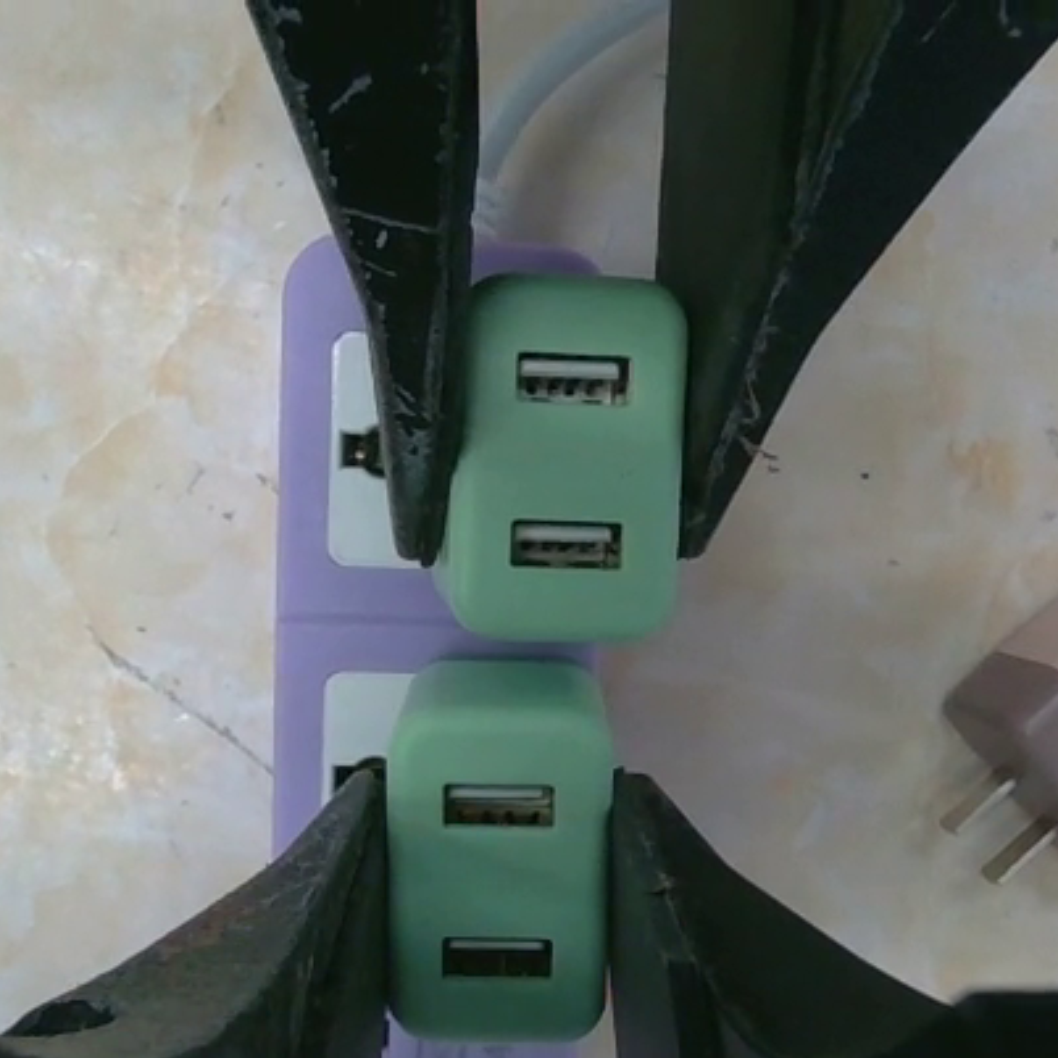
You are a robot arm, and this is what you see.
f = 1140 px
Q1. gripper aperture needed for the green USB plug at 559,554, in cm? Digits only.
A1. 2.4

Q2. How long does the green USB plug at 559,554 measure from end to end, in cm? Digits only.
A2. 3.9

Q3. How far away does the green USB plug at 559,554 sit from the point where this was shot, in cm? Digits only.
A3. 12.4

